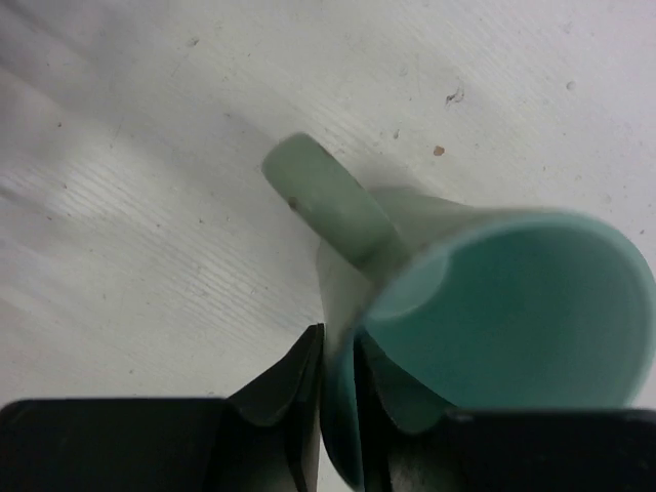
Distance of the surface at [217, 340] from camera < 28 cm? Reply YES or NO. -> YES.
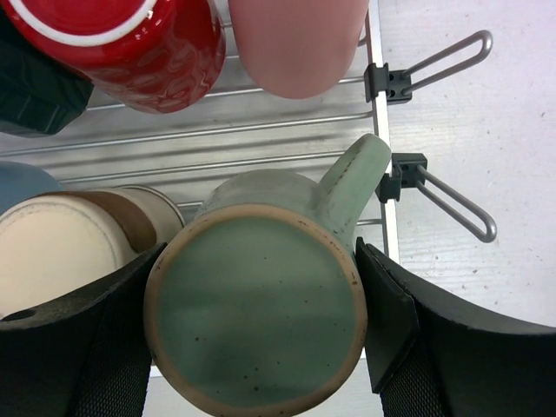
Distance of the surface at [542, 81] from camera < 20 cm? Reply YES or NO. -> NO.
